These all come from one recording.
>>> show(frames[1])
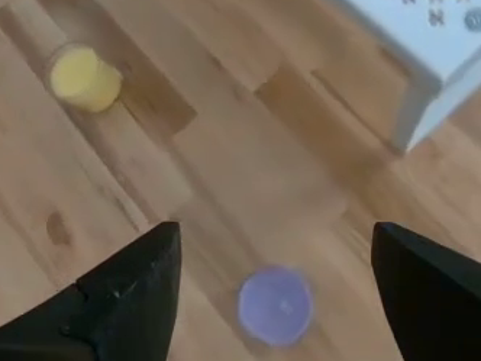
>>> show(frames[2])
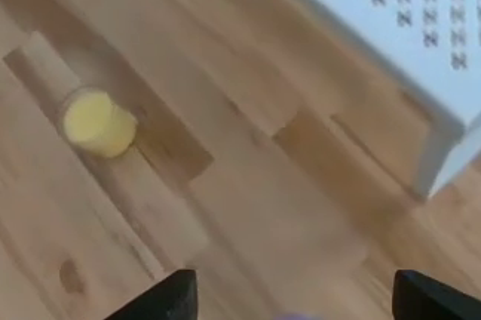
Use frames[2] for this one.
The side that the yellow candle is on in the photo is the left.
